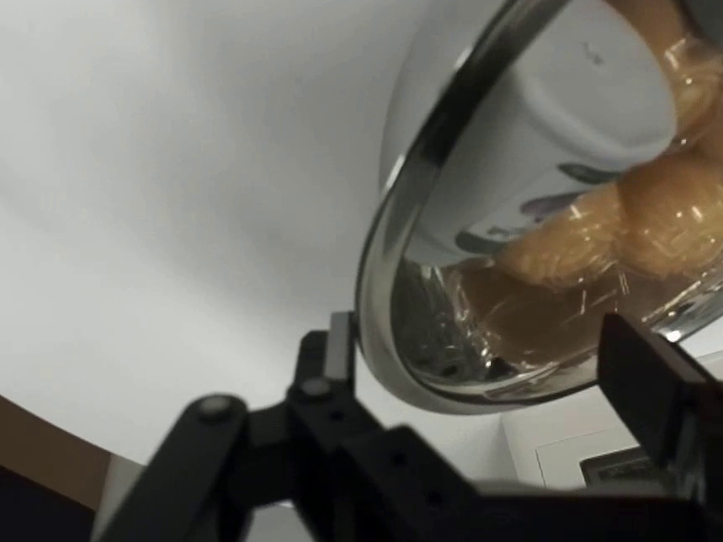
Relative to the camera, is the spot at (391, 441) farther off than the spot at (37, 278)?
Nope.
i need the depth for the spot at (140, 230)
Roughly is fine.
The spot at (140, 230) sits about 11 inches away.
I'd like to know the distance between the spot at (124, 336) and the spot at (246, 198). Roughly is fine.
Straight line: 5 inches.
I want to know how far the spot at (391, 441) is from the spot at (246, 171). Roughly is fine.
It's about 7 inches.
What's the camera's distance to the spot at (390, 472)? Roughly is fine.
Its depth is about 4 inches.
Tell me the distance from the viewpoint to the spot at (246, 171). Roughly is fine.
I'd say 10 inches.
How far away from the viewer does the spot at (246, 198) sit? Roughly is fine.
About 11 inches from the camera.
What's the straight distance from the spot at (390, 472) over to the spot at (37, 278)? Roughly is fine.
It comes to 10 inches.
